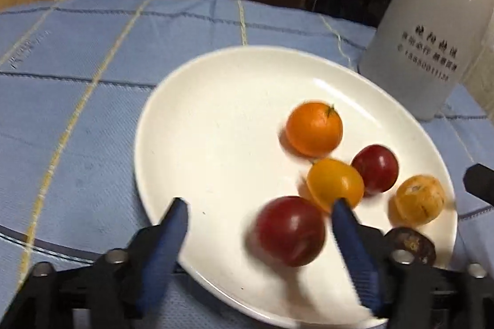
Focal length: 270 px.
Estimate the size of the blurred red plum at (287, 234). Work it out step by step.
True span ≈ 3.8 cm
Endpoints: (270, 257), (312, 202)
Span in pixels = √((312 - 270)² + (257 - 202)²) = 69 px
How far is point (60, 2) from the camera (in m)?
0.330
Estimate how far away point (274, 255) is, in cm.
13.8
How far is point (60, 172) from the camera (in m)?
0.159
